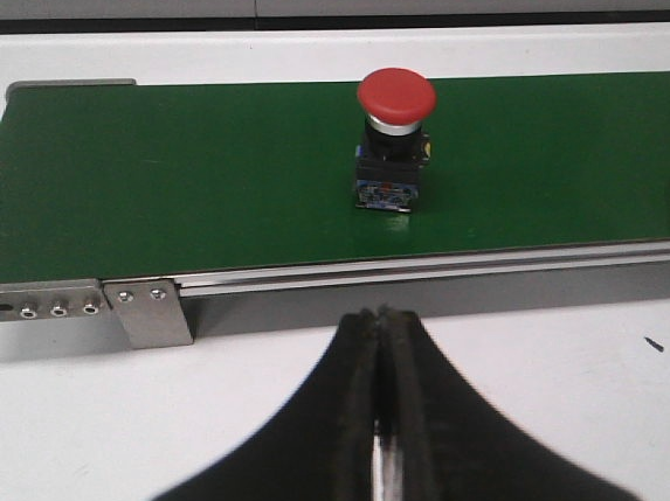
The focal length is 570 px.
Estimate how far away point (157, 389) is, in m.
0.322
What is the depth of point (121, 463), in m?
0.296
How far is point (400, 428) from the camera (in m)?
0.080
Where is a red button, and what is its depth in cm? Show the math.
Position in the image: (395, 96)
Edge pixels: (358, 96), (435, 96)
Size in the image = 435 − 358 = 77 px
Real size ≈ 3.7 cm
Distance = focal length × real size ÷ size in the image = 570 × 3.7 ÷ 77 = 27.4 cm
